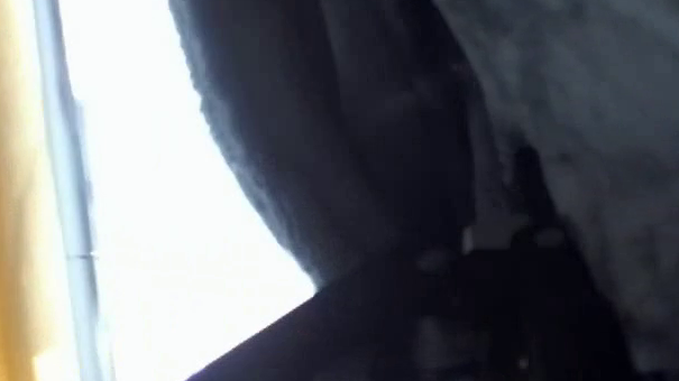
Question: Now determine: the spot at (x=95, y=25) or the spot at (x=98, y=373), which is farther from the camera?
Answer: the spot at (x=95, y=25)

Question: Is the separation between the spot at (x=54, y=164) and the camera under 50 cm?
Answer: no

Question: Let me know the depth of the spot at (x=52, y=293).
Answer: 107.6 cm

Question: Quick check: how far is the spot at (x=98, y=373) from the spot at (x=19, y=331)?
Answer: 11.6 cm

Question: Can you tell how far the spot at (x=19, y=331) is from the camera?
Answer: 106.8 cm

